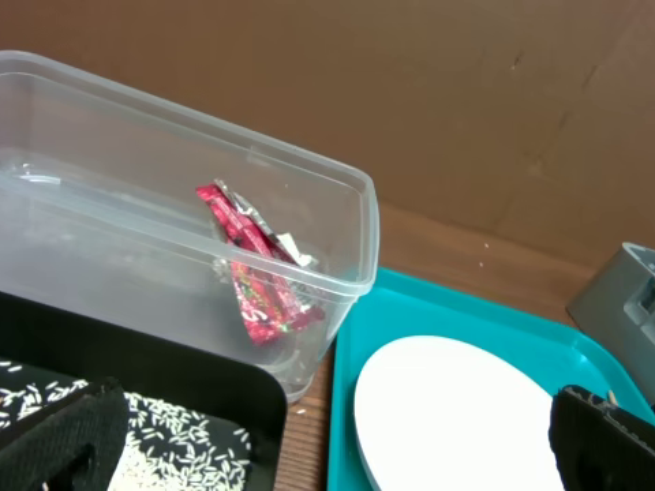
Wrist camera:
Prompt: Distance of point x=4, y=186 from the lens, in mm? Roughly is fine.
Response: 221 millimetres

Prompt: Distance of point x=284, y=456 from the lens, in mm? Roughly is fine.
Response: 261 millimetres

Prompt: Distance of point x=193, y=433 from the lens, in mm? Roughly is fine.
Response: 252 millimetres

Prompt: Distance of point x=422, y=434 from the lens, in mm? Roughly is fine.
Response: 287 millimetres

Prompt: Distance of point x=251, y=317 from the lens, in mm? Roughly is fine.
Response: 255 millimetres

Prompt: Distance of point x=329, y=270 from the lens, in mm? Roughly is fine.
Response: 379 millimetres

